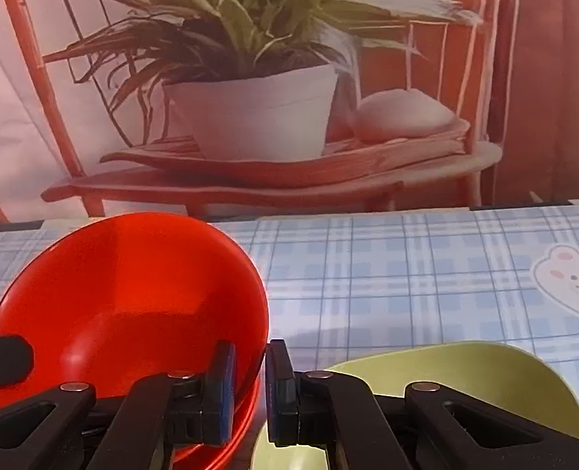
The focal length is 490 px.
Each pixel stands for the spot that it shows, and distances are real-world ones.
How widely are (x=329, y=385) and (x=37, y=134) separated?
0.458 meters

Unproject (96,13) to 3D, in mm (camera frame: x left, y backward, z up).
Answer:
(154, -347, 182)

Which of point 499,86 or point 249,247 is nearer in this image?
point 249,247

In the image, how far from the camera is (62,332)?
185 mm

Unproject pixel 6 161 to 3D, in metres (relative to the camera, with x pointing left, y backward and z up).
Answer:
(0.306, -0.464, 0.081)

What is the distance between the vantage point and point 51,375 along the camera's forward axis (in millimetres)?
177

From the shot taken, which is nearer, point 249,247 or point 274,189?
point 249,247

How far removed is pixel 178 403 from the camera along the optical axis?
9.3 centimetres

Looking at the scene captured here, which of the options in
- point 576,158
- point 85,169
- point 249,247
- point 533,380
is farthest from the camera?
point 85,169

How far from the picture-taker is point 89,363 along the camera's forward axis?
0.612 ft

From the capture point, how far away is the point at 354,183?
452 mm

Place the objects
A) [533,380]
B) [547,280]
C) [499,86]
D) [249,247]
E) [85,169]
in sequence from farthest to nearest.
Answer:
[85,169] > [499,86] > [249,247] > [547,280] > [533,380]

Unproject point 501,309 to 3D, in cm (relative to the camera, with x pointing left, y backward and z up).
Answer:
(-12.4, -26.4, -4.3)

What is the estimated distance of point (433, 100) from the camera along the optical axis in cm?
40.0

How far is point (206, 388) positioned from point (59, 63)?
1.265 ft

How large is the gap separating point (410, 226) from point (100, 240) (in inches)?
8.49

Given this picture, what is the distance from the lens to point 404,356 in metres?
0.221

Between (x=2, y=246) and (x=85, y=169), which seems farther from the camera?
(x=85, y=169)

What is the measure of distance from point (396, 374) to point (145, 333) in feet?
0.383

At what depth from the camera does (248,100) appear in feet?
1.307

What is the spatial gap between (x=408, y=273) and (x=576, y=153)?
0.266m

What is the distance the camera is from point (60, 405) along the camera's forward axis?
0.258 feet

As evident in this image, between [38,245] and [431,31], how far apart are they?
37.0 cm
